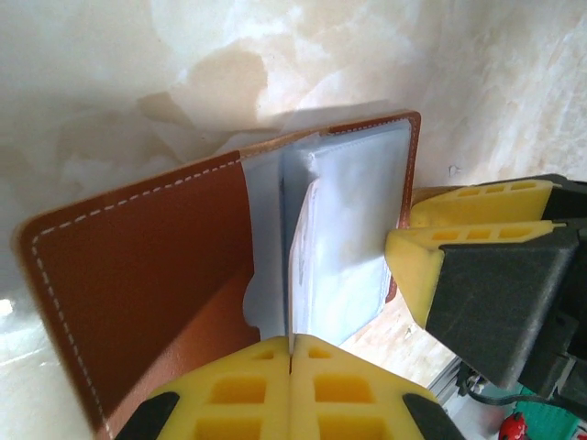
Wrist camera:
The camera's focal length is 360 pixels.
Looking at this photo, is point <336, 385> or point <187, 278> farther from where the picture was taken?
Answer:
point <187, 278>
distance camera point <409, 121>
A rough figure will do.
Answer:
16 cm
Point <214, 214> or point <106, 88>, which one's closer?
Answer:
point <106, 88>
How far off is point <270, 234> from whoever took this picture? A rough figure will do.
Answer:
12 cm
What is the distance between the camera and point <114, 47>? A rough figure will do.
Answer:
8 cm
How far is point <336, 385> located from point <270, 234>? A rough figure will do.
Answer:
6 cm
